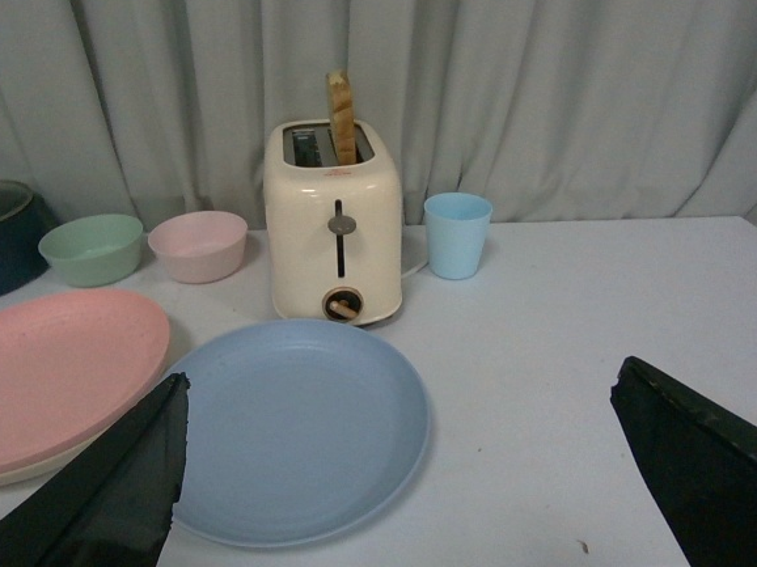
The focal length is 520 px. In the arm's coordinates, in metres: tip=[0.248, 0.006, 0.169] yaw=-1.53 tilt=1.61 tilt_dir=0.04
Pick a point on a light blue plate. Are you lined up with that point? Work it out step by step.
Light blue plate: at (307, 432)
Going straight down, the gripper lands: below the picture
Offset right in the picture ≈ -0.043 m
Offset up in the picture ≈ 0.228 m
Picture right, in the arm's axes = (cos(yaw), sin(yaw)) = (cos(-1.53), sin(-1.53)) = (0.041, -0.999)
Picture up, in the arm's axes = (-sin(yaw), cos(yaw)) = (0.999, 0.041)
Move = offset right × picture right + offset up × picture up = -0.043 × (0.041, -0.999) + 0.228 × (0.999, 0.041) = (0.226, 0.052) m
Target = tip + move = (0.248, 0.006) + (0.226, 0.052) = (0.474, 0.058) m
Length of the move = √(0.226² + 0.052²) = 0.232 m
Lined up (within 0.02 m)? 0.232 ≥ 0.02, so no
